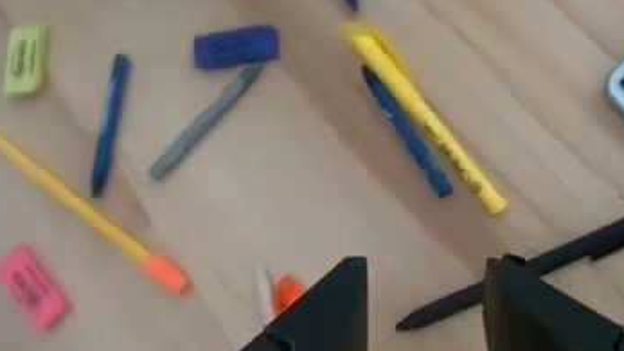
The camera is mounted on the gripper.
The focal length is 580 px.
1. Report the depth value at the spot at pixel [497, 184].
About 30.2 cm from the camera.
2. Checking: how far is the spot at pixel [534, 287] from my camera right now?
About 8.8 cm.
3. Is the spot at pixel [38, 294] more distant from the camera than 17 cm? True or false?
true
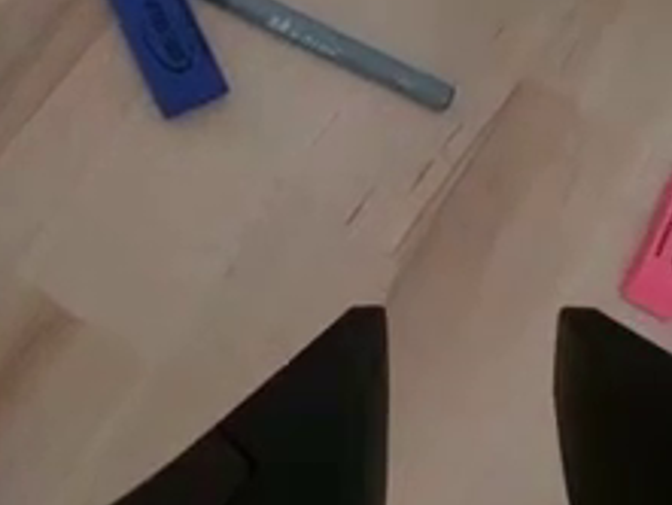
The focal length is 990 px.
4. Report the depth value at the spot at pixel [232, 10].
About 29.4 cm from the camera.
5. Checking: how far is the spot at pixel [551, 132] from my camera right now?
About 31.0 cm.
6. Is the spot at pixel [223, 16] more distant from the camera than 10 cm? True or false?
true
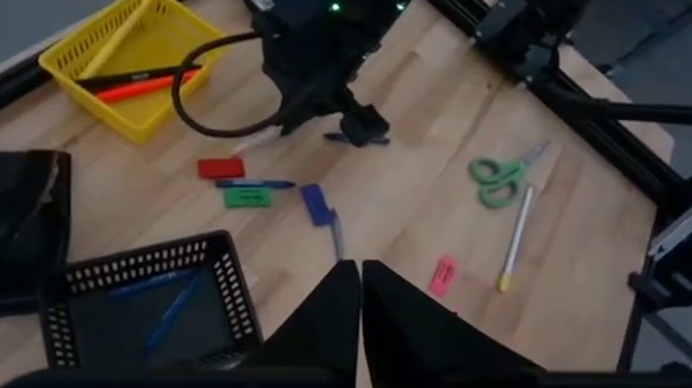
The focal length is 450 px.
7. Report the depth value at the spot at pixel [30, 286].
About 35.4 cm from the camera.
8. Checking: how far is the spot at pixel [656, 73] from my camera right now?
About 271.7 cm.
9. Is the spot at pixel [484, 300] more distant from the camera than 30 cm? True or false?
true
